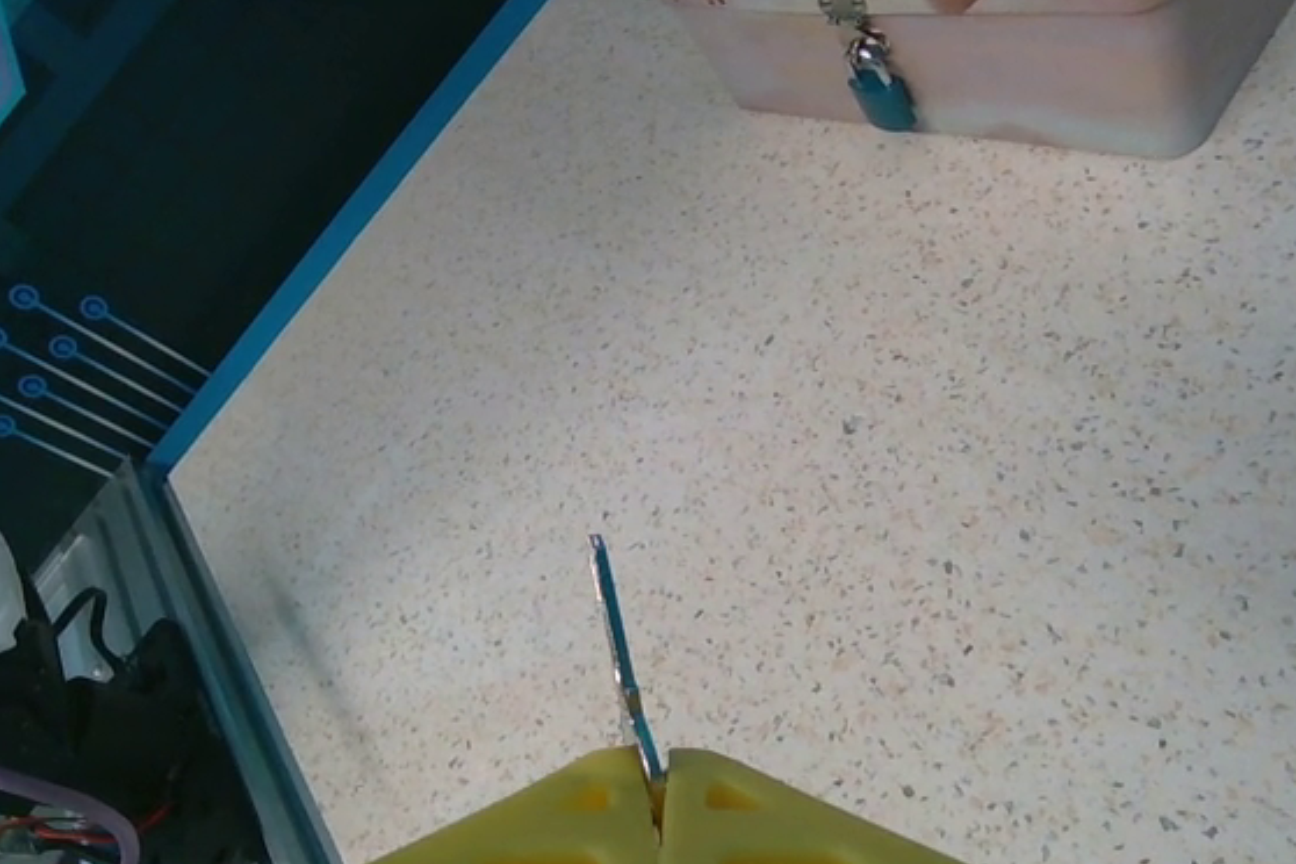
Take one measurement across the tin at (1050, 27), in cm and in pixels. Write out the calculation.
Physical size ≈ 23.9 cm
Edge pixels: (688, 27), (1276, 27)
Size in the image = 1276 - 688 = 588 px
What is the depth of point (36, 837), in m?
0.445
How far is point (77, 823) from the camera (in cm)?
43.9
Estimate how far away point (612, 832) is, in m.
0.074
